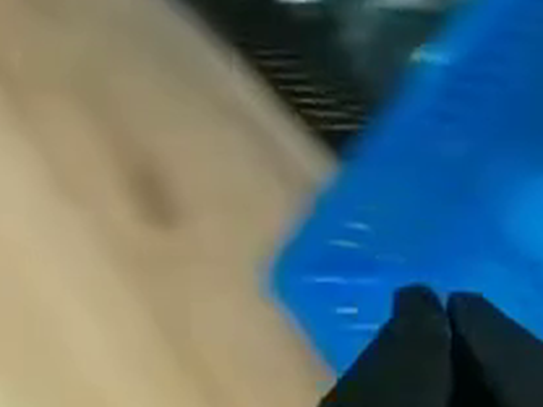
Question: Of the two, the spot at pixel (24, 361) and the spot at pixel (379, 22), which one is farther back? Answer in JSON.
Answer: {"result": "spot at pixel (24, 361)"}

Question: Check if the spot at pixel (502, 405) is closer to camera than the spot at pixel (434, 210). Answer in JSON.
Answer: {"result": true}

Question: Tell me how far it is between the spot at pixel (24, 361) and the spot at pixel (379, 22). In cm, please. Answer in JSON.
Answer: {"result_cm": 21.7}

Question: For this image, determine the depth of the spot at pixel (275, 87). In cm, please. Answer in JSON.
Answer: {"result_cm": 27.5}

Question: Please report the distance between the lens and the spot at pixel (426, 390). In cm, please. Answer in JSON.
Answer: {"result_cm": 7.5}

Question: I'm wondering how far the spot at pixel (426, 390) is from the spot at pixel (502, 405). In cm, please. Answer in JSON.
Answer: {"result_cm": 0.7}

Question: How far is the spot at pixel (374, 225) from where the picture was taken? In cm, please. Answer in JSON.
Answer: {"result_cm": 25.6}

Question: For the log: distance between the spot at pixel (374, 225) and the spot at pixel (275, 87)? In cm, please. Answer in JSON.
Answer: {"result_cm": 5.7}

